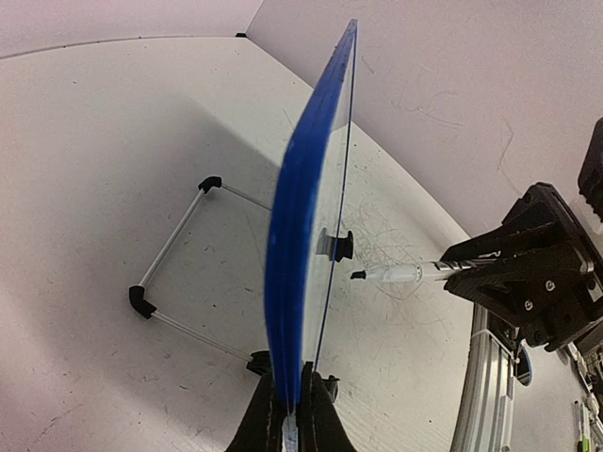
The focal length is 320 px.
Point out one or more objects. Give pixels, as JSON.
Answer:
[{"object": "marker", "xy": [400, 274]}]

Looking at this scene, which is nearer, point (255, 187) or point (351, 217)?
point (255, 187)

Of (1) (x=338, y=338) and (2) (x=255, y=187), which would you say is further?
(2) (x=255, y=187)

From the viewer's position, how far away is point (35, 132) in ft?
0.78

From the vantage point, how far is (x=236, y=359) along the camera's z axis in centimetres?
22.3

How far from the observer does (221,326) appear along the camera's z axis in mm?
234

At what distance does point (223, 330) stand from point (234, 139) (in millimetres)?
246

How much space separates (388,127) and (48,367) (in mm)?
685

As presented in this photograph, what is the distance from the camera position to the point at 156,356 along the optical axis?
0.634 ft

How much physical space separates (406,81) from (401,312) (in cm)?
47.1

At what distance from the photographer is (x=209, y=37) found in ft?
1.89

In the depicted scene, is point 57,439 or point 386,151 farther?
point 386,151

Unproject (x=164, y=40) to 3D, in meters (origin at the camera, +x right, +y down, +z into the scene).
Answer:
(-0.230, -0.321, 0.478)

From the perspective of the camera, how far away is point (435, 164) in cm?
62.7

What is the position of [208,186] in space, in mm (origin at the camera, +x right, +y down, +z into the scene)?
(-86, -34, 316)

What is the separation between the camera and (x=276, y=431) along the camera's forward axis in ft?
0.22

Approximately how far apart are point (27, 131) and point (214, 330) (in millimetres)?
266

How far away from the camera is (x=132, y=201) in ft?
0.85
